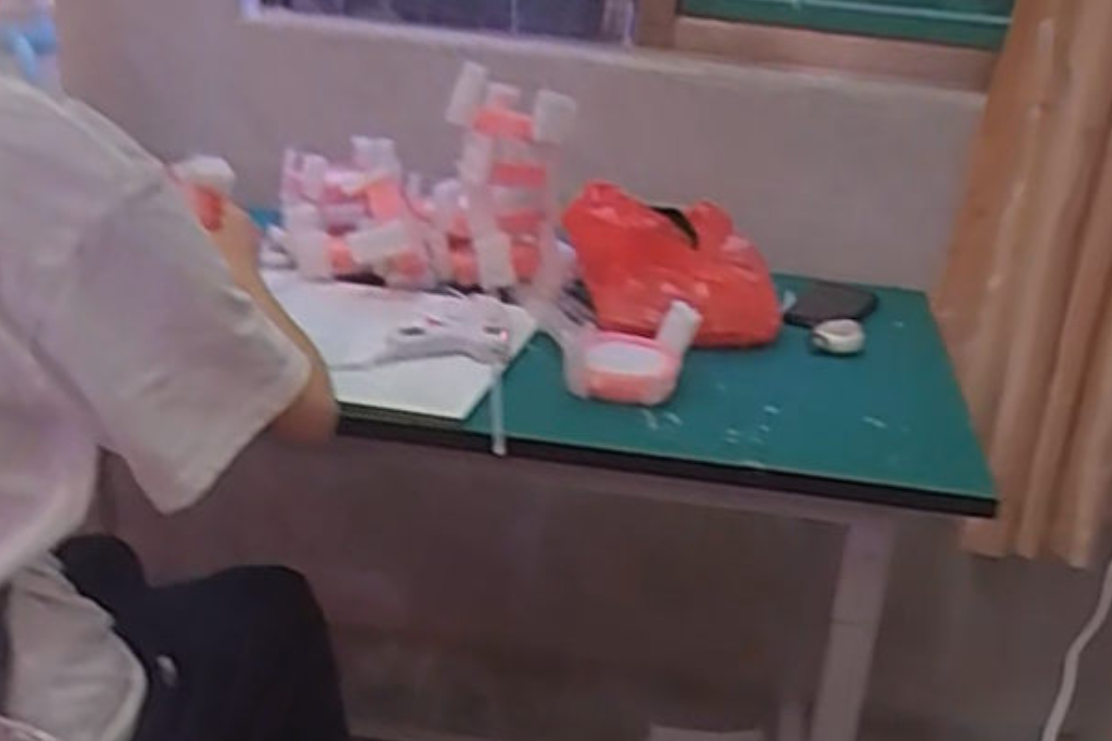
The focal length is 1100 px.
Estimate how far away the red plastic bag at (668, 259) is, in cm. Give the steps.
Edges: (571, 247), (774, 284)
True size: about 22.0 cm
Size in pixels = sqrt((774 - 571)^2 + (284 - 247)^2) = 206 px
Distance from the camera = focal length * true size / size in pixels = 1100 * 22.0 / 206 = 117.5 cm
